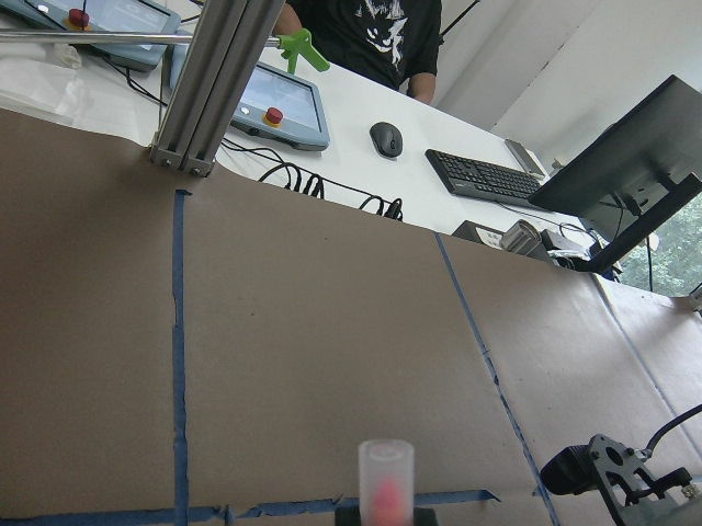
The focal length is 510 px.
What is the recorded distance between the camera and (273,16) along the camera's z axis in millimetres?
476

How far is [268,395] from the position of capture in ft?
1.514

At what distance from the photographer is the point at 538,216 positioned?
1343mm

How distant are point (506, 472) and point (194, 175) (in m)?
0.482

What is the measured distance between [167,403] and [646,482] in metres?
0.355

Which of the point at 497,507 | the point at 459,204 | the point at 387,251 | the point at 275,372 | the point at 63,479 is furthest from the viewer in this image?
the point at 459,204

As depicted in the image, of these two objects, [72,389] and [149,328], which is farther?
[149,328]

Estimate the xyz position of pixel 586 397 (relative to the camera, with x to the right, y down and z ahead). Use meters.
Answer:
(0.334, 0.188, 0.726)

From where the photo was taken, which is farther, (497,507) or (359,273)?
(359,273)

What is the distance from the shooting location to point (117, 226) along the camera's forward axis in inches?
19.46

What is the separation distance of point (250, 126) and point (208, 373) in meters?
0.548

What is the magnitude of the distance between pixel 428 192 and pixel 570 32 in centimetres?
136.6

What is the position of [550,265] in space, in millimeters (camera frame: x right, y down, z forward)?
(367, 0, 945)

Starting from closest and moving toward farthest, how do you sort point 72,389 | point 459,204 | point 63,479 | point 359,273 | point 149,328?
point 63,479 < point 72,389 < point 149,328 < point 359,273 < point 459,204

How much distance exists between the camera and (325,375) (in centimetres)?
50.9

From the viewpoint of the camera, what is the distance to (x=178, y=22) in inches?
37.28

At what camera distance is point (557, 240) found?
1234 millimetres

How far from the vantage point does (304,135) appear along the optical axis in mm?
935

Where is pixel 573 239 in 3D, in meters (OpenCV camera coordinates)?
(0.582, -0.069, 1.340)

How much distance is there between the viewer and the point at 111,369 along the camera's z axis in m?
0.402

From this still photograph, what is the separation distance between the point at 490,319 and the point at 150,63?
67.2cm

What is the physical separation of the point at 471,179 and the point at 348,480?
91.3cm

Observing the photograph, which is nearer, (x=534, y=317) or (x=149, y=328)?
(x=149, y=328)
